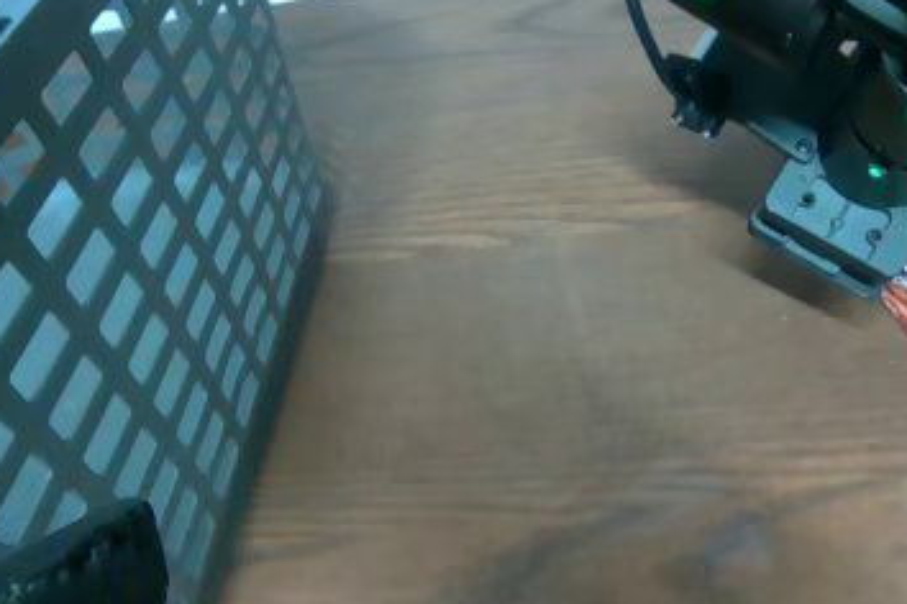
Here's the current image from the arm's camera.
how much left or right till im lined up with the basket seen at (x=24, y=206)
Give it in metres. left 0.152
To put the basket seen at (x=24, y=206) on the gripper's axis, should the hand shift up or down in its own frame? down
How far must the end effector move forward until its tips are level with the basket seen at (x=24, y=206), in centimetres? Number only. 15.1
